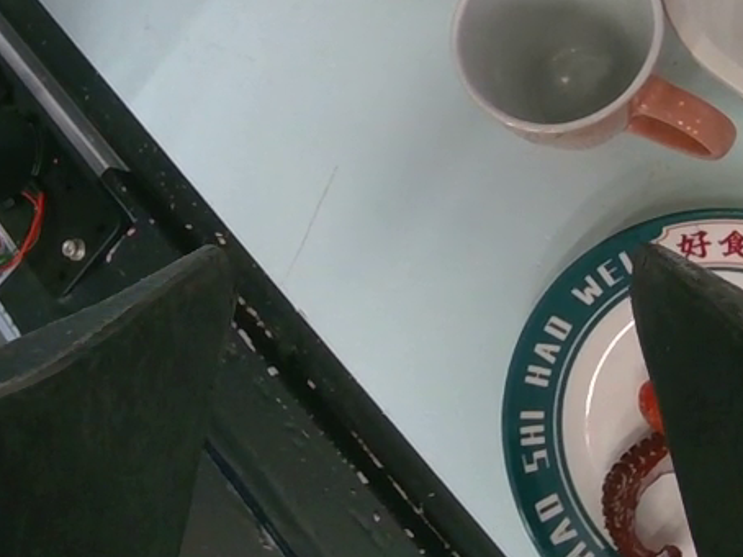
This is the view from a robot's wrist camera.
Would the green-rimmed plate at (573, 423) be cut away before the middle if you cropped the photo bit by bit from its left side? Answer: No.
Is the pixel column number of the pink-handled mug at (558, 10) higher than that of the image's centre column? Answer: Yes.
If this photo were flipped vertically, would the pink-handled mug at (558, 10) appear on the left or right side of the gripper? Answer: Right.
